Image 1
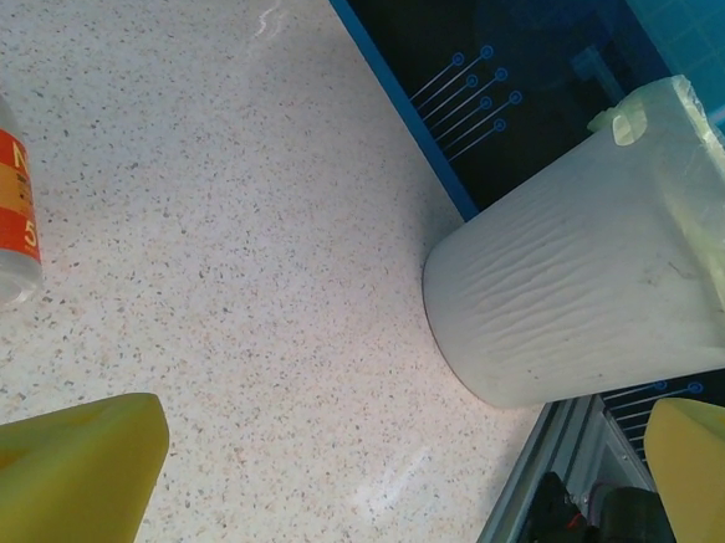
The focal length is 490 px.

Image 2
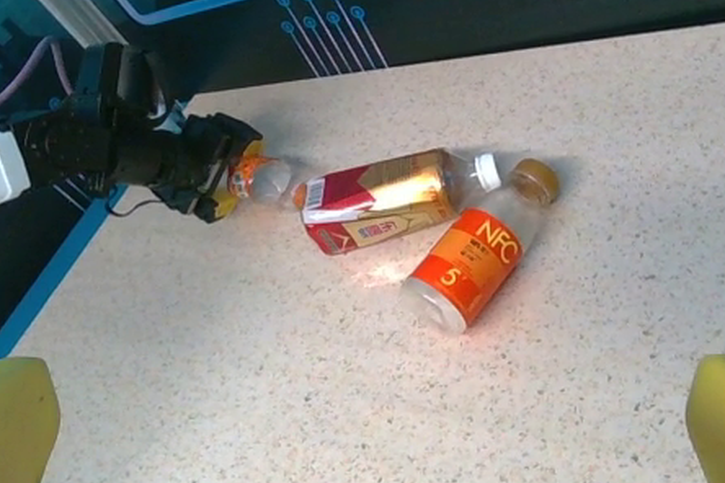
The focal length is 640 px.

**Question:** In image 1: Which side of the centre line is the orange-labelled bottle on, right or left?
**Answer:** left

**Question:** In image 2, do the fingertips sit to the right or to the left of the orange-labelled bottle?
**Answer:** left

